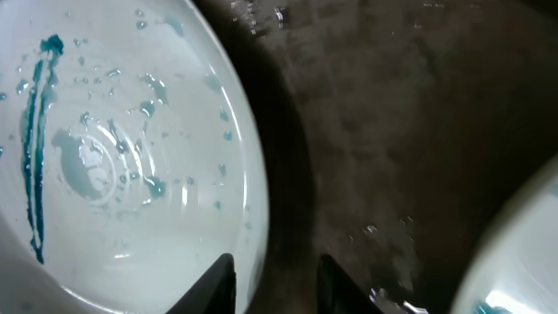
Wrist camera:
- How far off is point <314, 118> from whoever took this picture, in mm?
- 104mm.
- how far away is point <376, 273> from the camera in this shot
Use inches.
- 4.4in.
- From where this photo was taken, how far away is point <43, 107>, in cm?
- 12.8cm.
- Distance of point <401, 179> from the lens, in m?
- 0.101m.
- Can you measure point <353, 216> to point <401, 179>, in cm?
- 2.2cm.
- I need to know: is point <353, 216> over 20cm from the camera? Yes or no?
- No.
